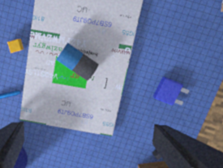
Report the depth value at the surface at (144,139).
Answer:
43 centimeters
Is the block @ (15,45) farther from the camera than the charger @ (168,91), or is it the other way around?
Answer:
the charger
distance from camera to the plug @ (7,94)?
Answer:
36 centimeters
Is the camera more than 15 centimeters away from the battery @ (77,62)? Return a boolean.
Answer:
true
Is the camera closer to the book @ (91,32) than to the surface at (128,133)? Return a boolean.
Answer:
true
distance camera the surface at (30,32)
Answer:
35 centimeters
